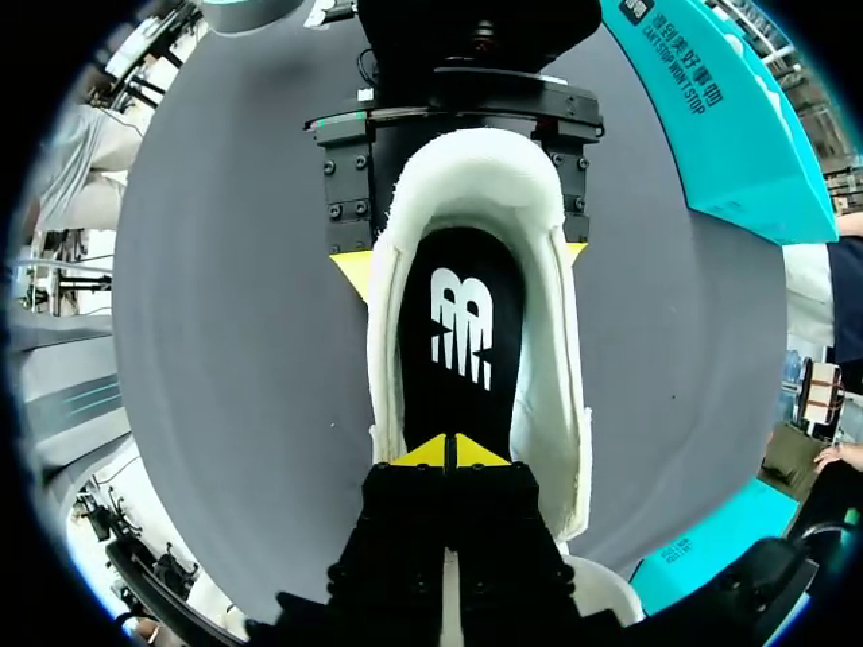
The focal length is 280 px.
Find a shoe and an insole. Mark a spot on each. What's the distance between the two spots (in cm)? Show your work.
Shoe: pixel (475, 357), depth ≈ 13.6 cm
Insole: pixel (463, 306), depth ≈ 13.1 cm
Gap in the image plane ≈ 2.5 cm
Depth gap = 13.6 - 13.1 = 0.5 cm
Distance = sqrt(gap in the image plane^2 + depth gap^2) = sqrt(2.5^2 + 0.5^2) = 2.5 cm
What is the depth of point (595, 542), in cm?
19.9
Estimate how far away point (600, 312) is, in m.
0.178
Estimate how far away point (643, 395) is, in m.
0.186
